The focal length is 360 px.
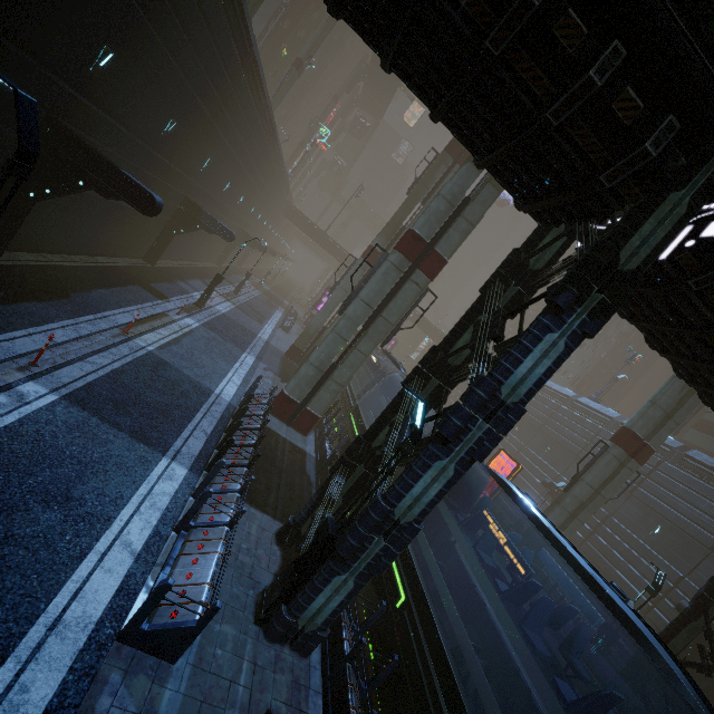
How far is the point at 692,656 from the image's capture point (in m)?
20.7

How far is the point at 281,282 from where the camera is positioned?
77125 mm

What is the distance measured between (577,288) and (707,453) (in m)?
46.6

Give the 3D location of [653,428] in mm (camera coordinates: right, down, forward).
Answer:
(15570, 3782, 18766)

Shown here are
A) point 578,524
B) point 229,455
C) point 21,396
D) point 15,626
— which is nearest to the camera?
point 15,626

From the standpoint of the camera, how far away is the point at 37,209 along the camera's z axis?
12797mm

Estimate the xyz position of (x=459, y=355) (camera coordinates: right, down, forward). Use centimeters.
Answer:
(256, -4, 895)

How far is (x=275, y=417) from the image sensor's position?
16.2 metres

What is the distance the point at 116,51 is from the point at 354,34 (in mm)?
77940

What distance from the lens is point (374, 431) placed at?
914 cm

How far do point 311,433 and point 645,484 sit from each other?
28084mm

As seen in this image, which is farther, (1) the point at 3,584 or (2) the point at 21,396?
(2) the point at 21,396

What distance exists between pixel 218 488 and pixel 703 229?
11.6m

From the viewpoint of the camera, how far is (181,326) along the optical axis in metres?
17.8

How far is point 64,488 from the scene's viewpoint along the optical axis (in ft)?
22.6

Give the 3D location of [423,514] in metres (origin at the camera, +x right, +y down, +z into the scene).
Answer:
(1.27, 3.02, 6.83)

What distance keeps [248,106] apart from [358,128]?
63691 millimetres

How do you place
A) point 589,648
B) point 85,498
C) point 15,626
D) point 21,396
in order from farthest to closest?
point 589,648 → point 21,396 → point 85,498 → point 15,626

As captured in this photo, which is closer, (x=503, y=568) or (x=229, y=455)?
(x=229, y=455)

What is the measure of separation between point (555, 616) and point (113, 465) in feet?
33.3

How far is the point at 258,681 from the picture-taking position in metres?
6.33

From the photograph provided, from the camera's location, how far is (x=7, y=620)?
4.82 metres
